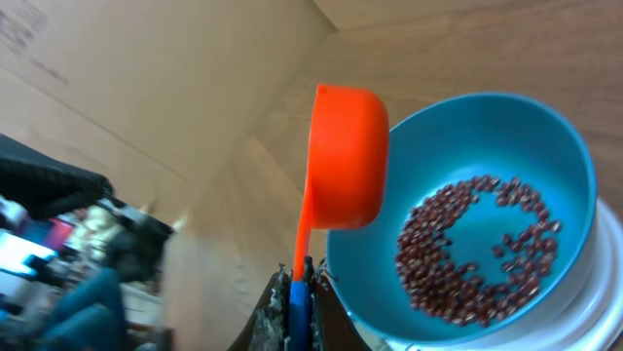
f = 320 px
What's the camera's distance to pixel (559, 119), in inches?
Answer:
6.3in
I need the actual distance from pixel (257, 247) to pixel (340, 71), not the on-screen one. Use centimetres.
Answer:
41.7cm
